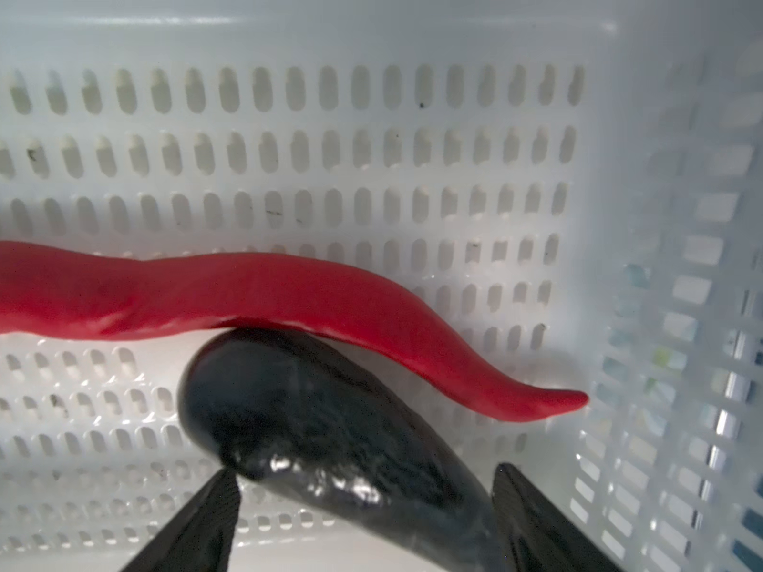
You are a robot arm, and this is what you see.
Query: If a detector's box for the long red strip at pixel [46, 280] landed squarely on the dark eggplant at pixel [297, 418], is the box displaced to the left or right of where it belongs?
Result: Right.
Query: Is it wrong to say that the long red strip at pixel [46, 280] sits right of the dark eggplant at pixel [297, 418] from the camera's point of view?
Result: Yes.
